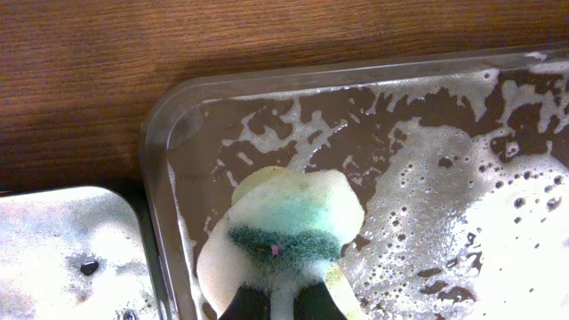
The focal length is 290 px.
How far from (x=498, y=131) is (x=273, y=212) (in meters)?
0.212

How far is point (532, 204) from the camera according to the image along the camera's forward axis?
0.233 metres

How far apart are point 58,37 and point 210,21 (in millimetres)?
94

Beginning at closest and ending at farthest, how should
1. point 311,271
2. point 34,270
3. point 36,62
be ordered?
point 311,271
point 36,62
point 34,270

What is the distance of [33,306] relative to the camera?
8.11 inches

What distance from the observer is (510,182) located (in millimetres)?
227

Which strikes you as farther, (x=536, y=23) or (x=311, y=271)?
(x=536, y=23)

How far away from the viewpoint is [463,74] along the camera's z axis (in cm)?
20.5

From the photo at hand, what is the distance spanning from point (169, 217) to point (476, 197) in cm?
23.4

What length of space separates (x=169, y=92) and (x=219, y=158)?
5.3cm

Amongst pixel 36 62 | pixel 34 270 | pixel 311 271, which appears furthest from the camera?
pixel 34 270

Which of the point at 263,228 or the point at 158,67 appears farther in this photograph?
the point at 158,67

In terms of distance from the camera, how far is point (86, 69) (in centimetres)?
18.2

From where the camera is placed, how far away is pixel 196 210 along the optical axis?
20.6cm

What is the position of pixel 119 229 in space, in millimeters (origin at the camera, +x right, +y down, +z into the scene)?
(-116, 48, 202)

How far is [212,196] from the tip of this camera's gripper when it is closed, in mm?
121

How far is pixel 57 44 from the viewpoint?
17.8 centimetres

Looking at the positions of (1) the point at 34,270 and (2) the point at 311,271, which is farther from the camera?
(1) the point at 34,270

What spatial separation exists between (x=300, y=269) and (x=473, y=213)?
0.698ft

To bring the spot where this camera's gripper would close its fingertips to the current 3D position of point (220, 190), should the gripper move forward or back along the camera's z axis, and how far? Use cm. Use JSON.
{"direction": "forward", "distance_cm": 10.9}

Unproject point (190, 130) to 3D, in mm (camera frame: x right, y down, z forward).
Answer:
(-63, -21, 194)

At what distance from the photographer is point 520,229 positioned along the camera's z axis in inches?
9.33

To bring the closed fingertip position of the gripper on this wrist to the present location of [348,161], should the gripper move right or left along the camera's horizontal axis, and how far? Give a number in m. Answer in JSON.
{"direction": "right", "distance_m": 0.047}

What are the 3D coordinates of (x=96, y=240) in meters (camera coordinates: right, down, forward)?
(-0.133, 0.056, 0.201)

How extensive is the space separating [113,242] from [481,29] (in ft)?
0.992

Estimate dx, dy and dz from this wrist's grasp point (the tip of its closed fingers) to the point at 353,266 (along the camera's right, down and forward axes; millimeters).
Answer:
(56, 50, 133)

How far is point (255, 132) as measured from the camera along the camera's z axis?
199 mm
